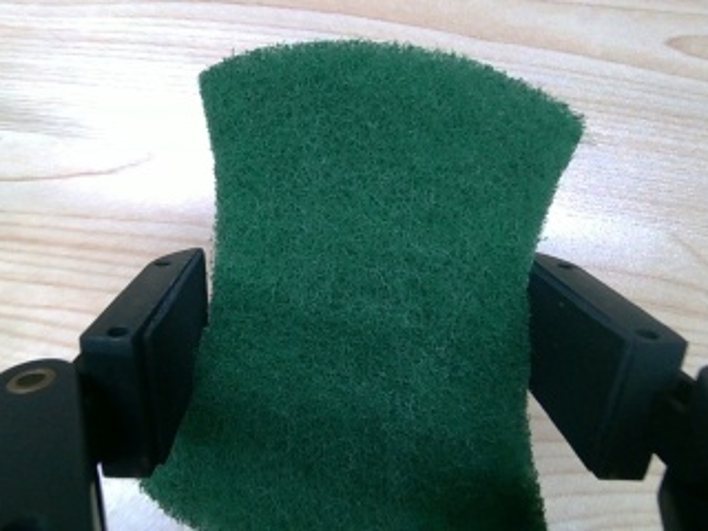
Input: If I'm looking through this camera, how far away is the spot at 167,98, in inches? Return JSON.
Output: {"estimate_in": 5.8}
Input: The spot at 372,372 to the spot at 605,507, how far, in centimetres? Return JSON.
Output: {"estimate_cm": 9.8}
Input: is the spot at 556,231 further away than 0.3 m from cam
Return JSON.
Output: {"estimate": false}
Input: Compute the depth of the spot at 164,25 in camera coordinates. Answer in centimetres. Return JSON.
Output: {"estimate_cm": 15.1}
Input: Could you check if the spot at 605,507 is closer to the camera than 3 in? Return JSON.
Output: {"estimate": false}
